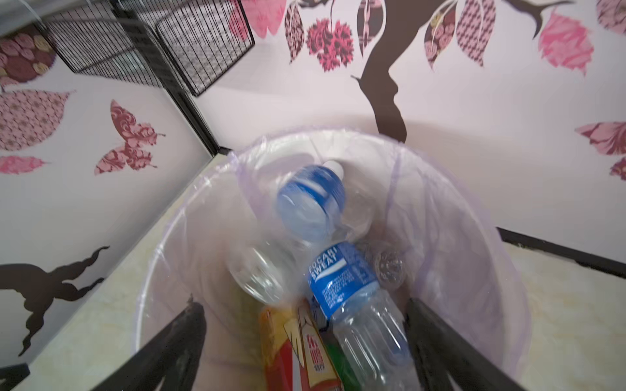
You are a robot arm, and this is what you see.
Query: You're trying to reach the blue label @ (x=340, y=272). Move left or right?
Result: Right.
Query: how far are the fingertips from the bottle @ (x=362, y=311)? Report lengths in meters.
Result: 0.117 m.
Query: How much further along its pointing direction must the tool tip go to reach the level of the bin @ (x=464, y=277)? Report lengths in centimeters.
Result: 5.4 cm.
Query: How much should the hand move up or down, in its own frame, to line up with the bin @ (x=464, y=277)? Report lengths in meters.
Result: Down: 0.043 m.
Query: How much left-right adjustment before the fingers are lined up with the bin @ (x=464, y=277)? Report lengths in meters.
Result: Right: 0.121 m.
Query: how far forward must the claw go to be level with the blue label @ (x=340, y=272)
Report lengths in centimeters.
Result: 8.8 cm.
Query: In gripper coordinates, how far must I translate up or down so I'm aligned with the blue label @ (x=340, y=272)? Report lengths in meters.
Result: Down: 0.073 m.
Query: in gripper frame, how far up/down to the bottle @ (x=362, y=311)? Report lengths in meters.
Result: Down: 0.087 m.
